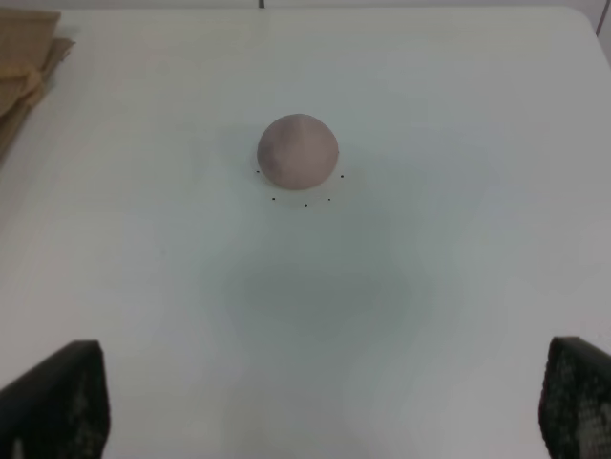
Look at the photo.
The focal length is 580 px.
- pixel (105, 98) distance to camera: 23.9 in.
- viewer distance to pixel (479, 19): 27.3 in.
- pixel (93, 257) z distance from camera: 18.5 in.
